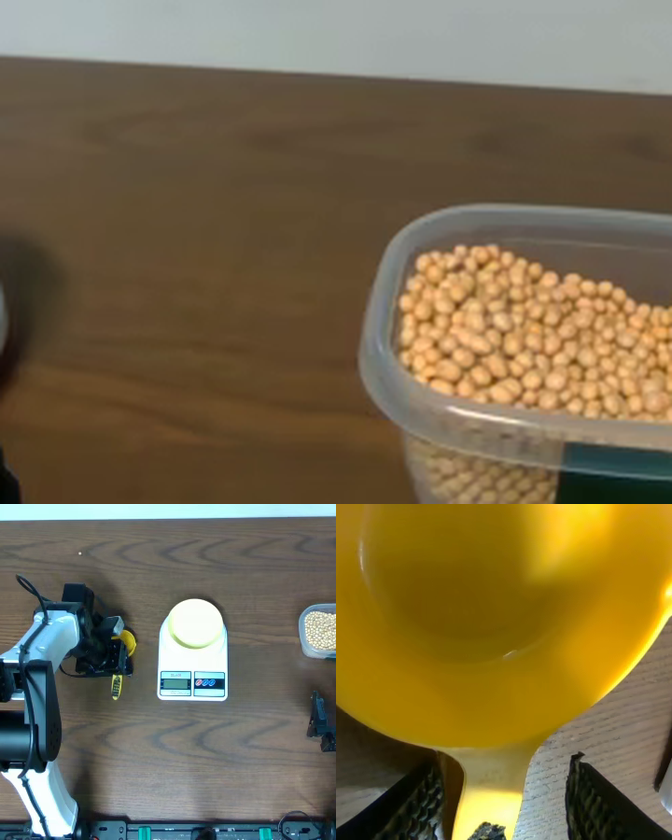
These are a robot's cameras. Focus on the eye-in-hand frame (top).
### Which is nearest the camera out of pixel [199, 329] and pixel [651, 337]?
pixel [651, 337]

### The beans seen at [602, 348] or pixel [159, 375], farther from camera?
pixel [159, 375]

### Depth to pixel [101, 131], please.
21.8 in

